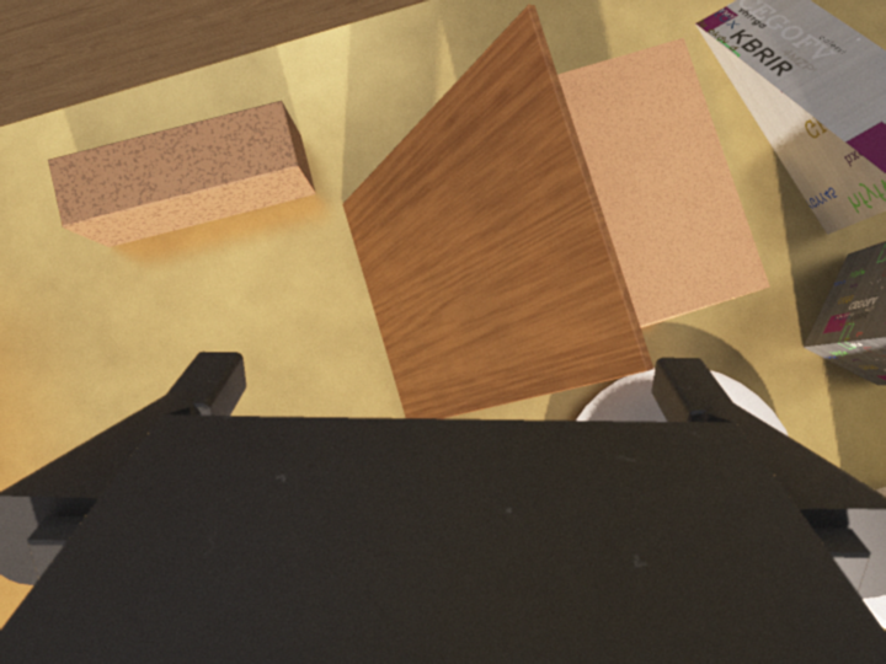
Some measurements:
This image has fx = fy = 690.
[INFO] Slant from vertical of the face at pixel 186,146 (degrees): 90 degrees
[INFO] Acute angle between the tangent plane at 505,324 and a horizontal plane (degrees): 60 degrees
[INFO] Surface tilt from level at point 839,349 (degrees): 90 degrees
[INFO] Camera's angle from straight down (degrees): 5 degrees
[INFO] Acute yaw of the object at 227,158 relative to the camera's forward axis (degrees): 77 degrees
